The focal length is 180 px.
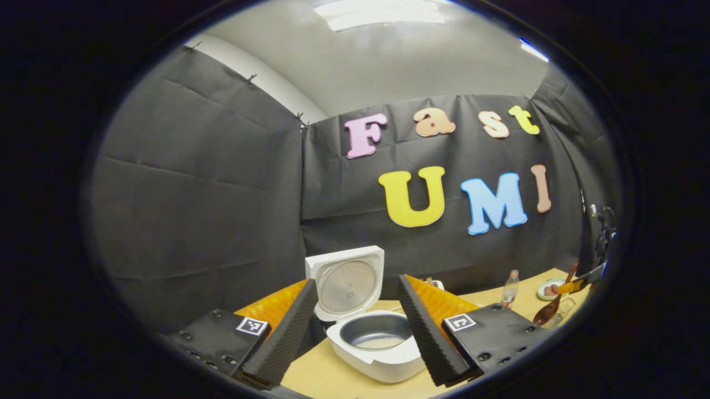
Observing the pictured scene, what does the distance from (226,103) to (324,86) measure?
2403 millimetres

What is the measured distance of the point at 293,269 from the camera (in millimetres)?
961

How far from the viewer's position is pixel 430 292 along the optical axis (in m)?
0.105

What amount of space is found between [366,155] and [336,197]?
34.5cm

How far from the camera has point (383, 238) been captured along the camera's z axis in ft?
3.006

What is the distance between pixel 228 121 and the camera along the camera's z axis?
2.048 ft

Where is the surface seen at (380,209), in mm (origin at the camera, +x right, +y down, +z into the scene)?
(132, 48, 955)

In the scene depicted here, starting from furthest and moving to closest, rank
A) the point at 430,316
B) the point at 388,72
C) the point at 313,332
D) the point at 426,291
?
the point at 388,72 > the point at 313,332 > the point at 426,291 > the point at 430,316

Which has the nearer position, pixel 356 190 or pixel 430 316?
pixel 430 316

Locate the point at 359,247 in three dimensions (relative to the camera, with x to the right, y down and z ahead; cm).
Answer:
(1.8, 29.0, 95.2)

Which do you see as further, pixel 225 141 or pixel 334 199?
pixel 334 199

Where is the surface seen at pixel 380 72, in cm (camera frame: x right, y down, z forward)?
(36.6, -219.9, 197.8)

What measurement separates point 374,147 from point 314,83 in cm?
233.9

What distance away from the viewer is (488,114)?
797 millimetres

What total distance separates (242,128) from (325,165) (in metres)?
0.622

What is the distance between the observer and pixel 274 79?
1.820 m

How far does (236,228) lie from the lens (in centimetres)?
65.6

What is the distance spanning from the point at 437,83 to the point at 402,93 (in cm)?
64.3

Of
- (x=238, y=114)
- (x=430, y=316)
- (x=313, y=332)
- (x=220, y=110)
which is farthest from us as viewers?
(x=313, y=332)

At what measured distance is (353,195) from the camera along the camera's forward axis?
1.033 m

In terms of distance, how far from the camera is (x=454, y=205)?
0.807m

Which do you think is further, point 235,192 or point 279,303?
point 235,192

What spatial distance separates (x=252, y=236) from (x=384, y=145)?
94.7cm
